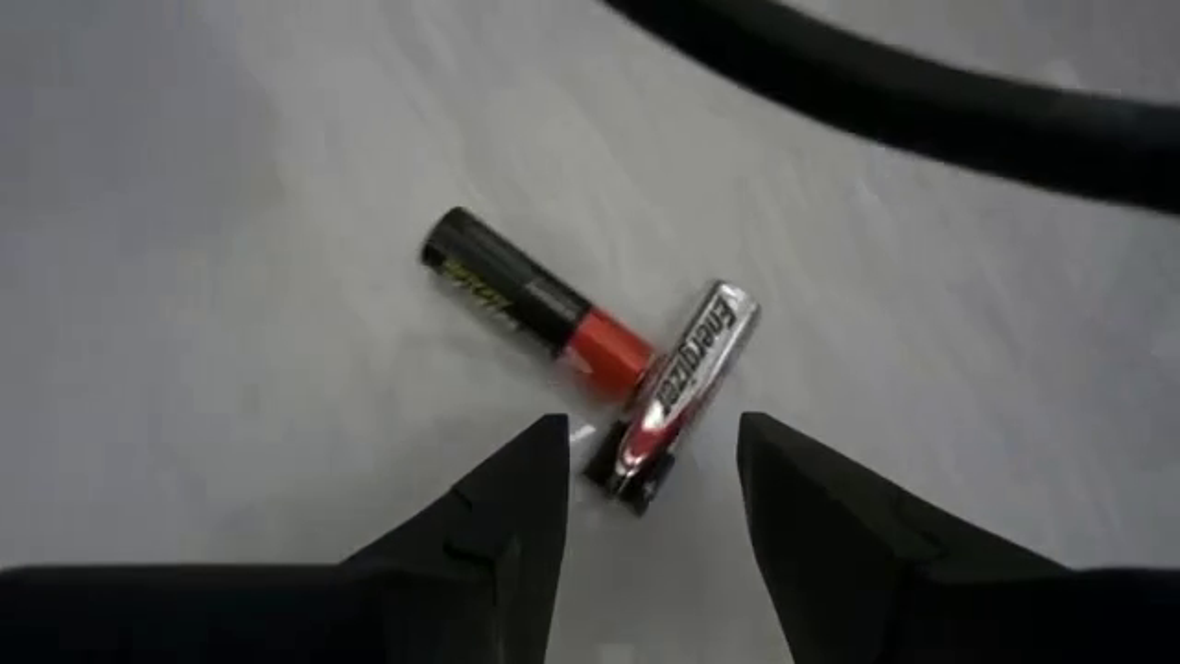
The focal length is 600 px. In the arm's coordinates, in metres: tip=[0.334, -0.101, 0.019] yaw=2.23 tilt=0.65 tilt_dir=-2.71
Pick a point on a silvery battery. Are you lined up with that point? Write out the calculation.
Silvery battery: at (633, 462)
Spot straight below the gripper: (632, 449)
Offset right in the image ≈ 0.000 m
Offset up in the image ≈ -0.003 m
Image right, in the arm's axes = (cos(yaw), sin(yaw)) = (cos(2.23), sin(2.23)) = (-0.612, 0.790)
Image up, in the arm's axes = (-sin(yaw), cos(yaw)) = (-0.790, -0.612)
Move = offset right × image right + offset up × image up = 0.000 × (-0.612, 0.790) + (-0.003) × (-0.790, -0.612) = (0.002, 0.002) m
New position = tip + move = (0.334, -0.101) + (0.002, 0.002) = (0.336, -0.099) m
Distance to move = √(0.002² + 0.002²) = 0.003 m
Lined up (within 0.02 m)? 0.003 < 0.02, so yes
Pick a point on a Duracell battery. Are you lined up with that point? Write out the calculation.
Duracell battery: at (513, 288)
Spot straight below the gripper: (632, 449)
Offset right in the image ≈ -0.025 m
Offset up in the image ≈ 0.031 m
Image right, in the arm's axes = (cos(yaw), sin(yaw)) = (cos(2.23), sin(2.23)) = (-0.612, 0.790)
Image up, in the arm's axes = (-sin(yaw), cos(yaw)) = (-0.790, -0.612)
Move = offset right × image right + offset up × image up = -0.025 × (-0.612, 0.790) + 0.031 × (-0.790, -0.612) = (-0.009, -0.039) m
New position = tip + move = (0.334, -0.101) + (-0.009, -0.039) = (0.325, -0.140) m
Distance to move = √((-0.009)² + (-0.039)²) = 0.040 m
Lined up (within 0.02 m)? 0.040 ≥ 0.02, so no
